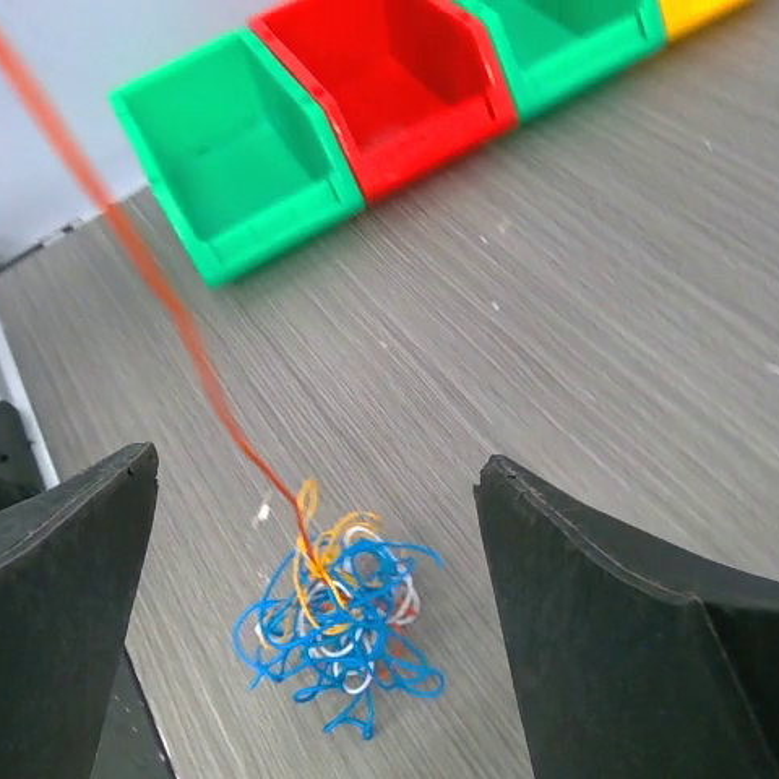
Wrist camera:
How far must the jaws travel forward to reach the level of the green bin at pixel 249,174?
approx. 37.5 cm

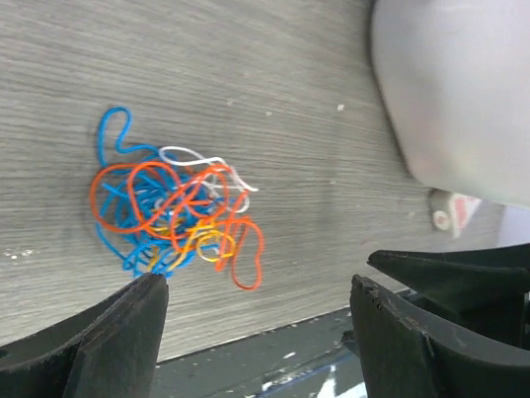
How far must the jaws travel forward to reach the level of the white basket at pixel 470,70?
approx. 17.3 cm

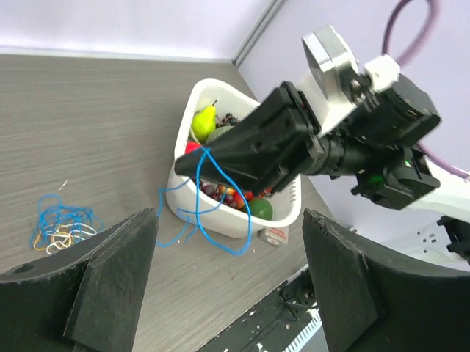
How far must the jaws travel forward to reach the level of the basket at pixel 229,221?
approx. 20.9 cm

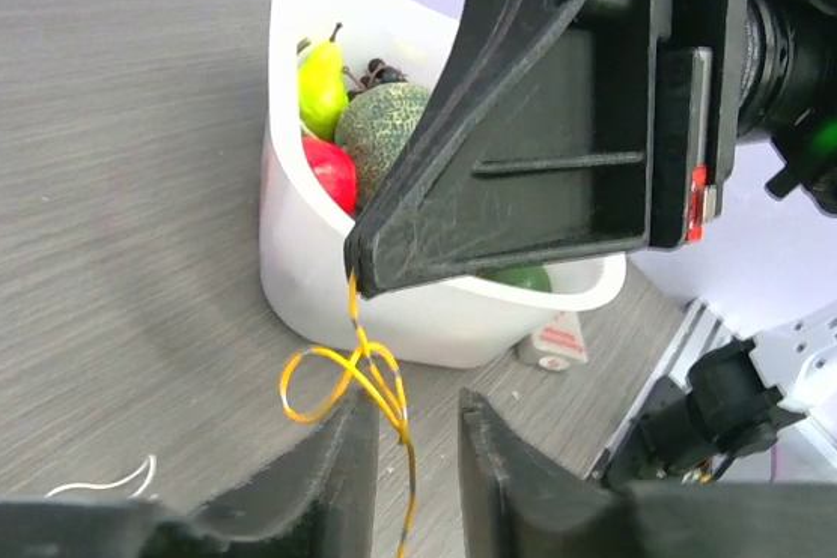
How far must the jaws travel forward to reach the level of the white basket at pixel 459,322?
approx. 18.9 cm

